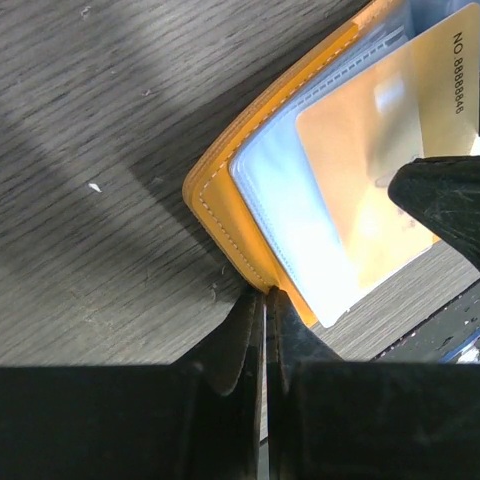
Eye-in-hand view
- What forward advance puts the fingertips level with the card?
- The fingertips would come level with the card after a forward move of 1.9 cm.
- Lateral offset, tool tip to the card?
- The horizontal offset in the image from the tool tip to the card is 3.8 cm to the right.
